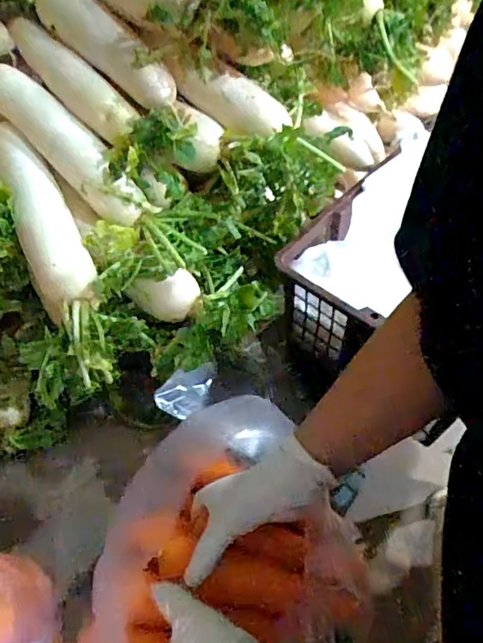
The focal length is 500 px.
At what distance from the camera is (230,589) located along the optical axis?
472 mm

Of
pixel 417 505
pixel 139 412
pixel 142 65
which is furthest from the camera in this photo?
pixel 417 505

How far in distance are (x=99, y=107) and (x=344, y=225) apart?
356mm

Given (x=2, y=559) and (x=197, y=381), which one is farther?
(x=197, y=381)

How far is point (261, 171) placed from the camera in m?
0.616

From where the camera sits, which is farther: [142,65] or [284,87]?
[284,87]

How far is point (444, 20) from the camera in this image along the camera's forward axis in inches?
37.89

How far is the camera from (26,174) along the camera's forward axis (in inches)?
24.09

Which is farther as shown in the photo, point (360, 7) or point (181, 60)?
point (360, 7)

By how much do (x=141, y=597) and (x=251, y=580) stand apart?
10.3 cm

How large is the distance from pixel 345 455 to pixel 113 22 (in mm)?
547

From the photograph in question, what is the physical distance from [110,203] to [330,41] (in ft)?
1.432

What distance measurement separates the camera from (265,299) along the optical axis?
629mm

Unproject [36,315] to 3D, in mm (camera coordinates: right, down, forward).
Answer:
(-281, -8, 679)

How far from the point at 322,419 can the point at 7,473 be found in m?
0.451

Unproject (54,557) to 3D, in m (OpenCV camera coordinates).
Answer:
(-0.221, 0.278, 0.588)

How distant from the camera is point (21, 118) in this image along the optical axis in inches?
23.25

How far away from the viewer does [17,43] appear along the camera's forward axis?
0.637m

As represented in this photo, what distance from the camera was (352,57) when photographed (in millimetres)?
812

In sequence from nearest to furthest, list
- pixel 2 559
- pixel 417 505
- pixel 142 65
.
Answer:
pixel 2 559, pixel 142 65, pixel 417 505

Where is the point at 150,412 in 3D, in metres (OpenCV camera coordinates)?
(-0.132, 0.131, 0.721)

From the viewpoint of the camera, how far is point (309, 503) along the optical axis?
1.494 feet

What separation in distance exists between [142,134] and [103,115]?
0.206 feet
